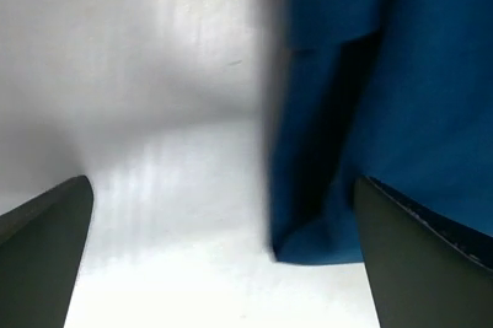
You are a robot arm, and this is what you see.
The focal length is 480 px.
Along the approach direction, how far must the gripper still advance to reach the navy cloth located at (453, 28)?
Something like 2.7 cm.
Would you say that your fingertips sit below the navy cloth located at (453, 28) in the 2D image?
Yes.
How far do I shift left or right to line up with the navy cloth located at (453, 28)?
For the navy cloth located at (453, 28): 6.6 cm to the right.
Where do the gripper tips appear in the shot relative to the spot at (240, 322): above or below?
The gripper tips appear above the spot at (240, 322) in the shot.
